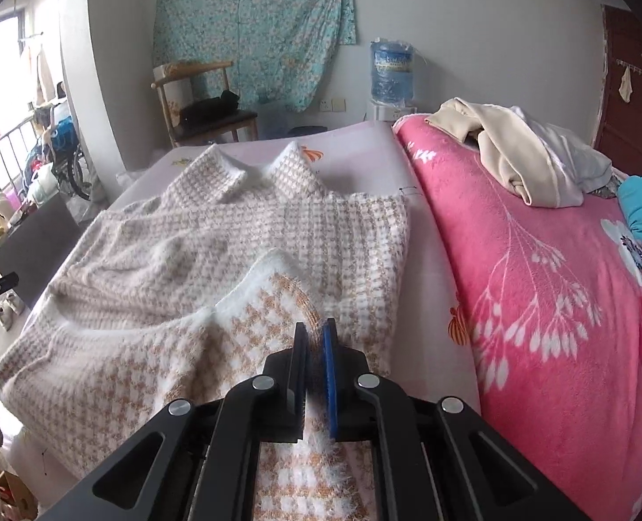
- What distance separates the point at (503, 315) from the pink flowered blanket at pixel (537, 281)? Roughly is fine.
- ~6 cm.
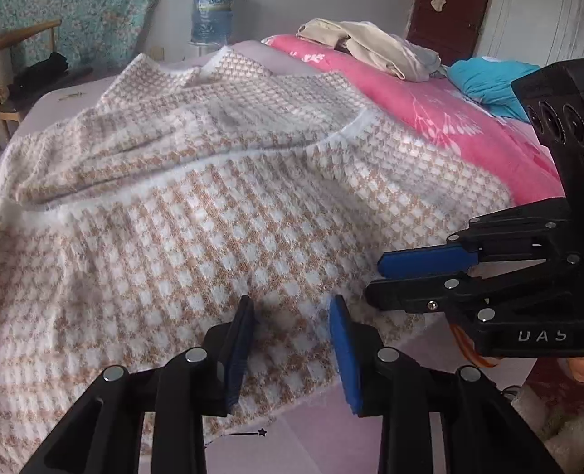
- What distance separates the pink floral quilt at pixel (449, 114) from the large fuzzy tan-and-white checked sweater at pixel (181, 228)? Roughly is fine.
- ~43 cm.
